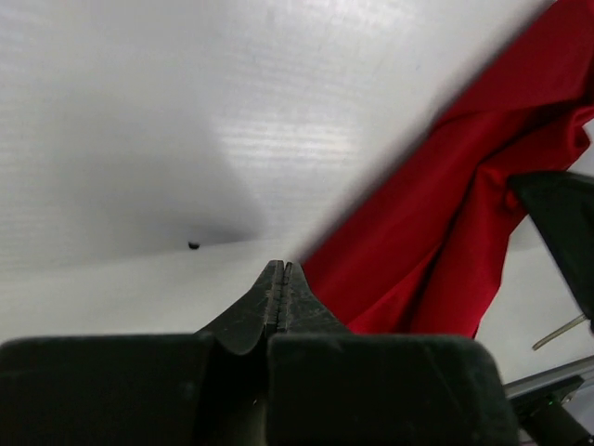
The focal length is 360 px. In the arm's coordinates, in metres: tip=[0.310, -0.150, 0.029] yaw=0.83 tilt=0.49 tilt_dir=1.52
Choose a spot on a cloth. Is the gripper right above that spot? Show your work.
Cloth: at (413, 262)
Spot straight below the gripper: (269, 240)
Offset right in the image ~ 0.081 m
Offset up in the image ~ -0.033 m
Image right, in the arm's axes = (cos(yaw), sin(yaw)) = (cos(0.83), sin(0.83)) = (0.675, 0.738)
Image up, in the arm's axes = (-sin(yaw), cos(yaw)) = (-0.738, 0.675)
Move = offset right * image right + offset up * image up = 0.081 * (0.675, 0.738) + (-0.033) * (-0.738, 0.675) = (0.079, 0.038) m
Goal = tip + move = (0.310, -0.150) + (0.079, 0.038) = (0.389, -0.112) m
Length of the move = sqrt(0.079**2 + 0.038**2) = 0.088 m
Lined up (within 0.02 m)? 0.088 >= 0.02, so no
